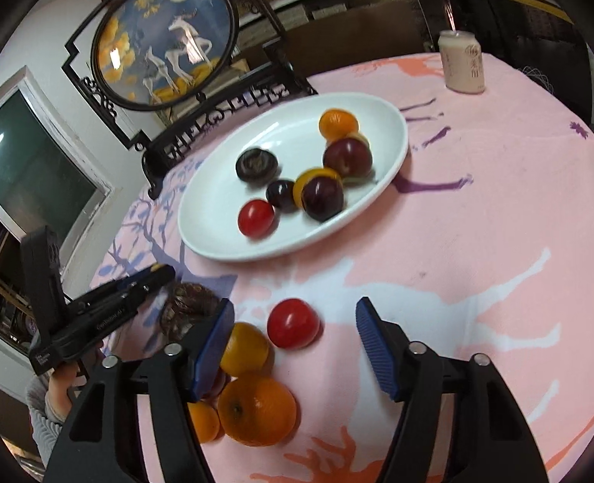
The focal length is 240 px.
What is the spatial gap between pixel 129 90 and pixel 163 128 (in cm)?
115.8

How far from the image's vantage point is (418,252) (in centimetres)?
14.1

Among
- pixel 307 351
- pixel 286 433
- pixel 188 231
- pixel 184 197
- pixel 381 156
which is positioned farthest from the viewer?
pixel 184 197

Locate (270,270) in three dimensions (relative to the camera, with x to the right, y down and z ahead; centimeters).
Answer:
(-2.1, 2.3, 18.4)

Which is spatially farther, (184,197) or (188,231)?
(184,197)

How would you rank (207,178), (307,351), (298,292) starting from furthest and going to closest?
(207,178)
(298,292)
(307,351)

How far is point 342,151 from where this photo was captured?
6.57 inches

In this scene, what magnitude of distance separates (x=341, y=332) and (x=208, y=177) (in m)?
0.253

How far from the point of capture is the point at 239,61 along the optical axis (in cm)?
87.8

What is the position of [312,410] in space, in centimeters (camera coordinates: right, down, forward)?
(0.9, 9.8, 11.2)

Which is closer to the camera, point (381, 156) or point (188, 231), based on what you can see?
point (381, 156)

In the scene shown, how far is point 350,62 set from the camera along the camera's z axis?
2.656 feet

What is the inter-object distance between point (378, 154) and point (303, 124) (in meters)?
0.137

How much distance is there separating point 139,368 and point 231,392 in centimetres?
6.0

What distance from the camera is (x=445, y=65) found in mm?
210

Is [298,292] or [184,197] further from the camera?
[184,197]

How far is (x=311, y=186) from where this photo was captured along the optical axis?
0.142 m

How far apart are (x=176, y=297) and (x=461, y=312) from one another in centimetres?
19.4

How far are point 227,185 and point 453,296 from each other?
0.268 m

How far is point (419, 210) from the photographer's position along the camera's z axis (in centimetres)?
15.8

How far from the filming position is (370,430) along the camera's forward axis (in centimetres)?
9.1

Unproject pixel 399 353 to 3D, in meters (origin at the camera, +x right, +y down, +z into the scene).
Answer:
(0.037, 0.040, 0.072)

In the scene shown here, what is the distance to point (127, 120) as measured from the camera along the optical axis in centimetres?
98.3
